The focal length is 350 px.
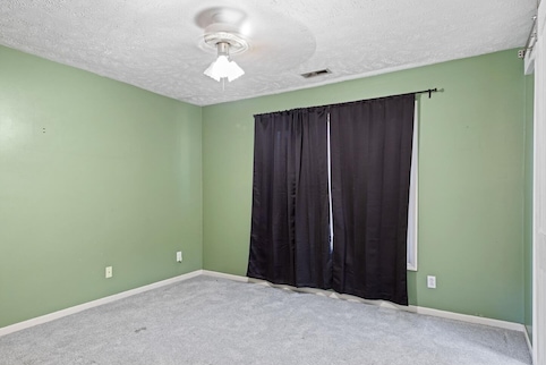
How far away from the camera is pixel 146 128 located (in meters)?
4.13

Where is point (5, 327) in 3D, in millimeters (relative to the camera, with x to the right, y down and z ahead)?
(-2250, 1211, 2759)

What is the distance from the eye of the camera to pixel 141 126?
160 inches

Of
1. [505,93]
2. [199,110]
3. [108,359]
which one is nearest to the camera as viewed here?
[108,359]

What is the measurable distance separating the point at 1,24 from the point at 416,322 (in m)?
4.14

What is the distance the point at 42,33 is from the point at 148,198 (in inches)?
80.3

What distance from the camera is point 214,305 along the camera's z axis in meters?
3.56

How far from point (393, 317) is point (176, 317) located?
80.6 inches

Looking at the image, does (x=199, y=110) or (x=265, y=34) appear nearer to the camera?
(x=265, y=34)

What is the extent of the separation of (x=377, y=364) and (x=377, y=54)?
2533 mm

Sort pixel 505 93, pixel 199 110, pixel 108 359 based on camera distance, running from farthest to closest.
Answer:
1. pixel 199 110
2. pixel 505 93
3. pixel 108 359

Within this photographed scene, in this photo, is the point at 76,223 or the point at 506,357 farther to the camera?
the point at 76,223

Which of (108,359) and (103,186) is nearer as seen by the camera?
(108,359)

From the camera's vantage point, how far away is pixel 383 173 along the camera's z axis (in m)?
3.63

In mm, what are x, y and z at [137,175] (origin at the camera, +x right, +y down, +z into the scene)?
(-1591, -84, 4004)

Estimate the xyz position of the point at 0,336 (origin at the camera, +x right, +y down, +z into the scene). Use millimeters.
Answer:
(-2250, 1266, 2708)

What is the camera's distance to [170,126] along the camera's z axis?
4458 mm

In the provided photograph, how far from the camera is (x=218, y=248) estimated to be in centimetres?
479

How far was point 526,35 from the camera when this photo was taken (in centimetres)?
289

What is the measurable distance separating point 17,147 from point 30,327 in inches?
61.8

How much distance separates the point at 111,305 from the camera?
3.49m

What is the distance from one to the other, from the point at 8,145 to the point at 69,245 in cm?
105

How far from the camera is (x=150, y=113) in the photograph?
4178mm
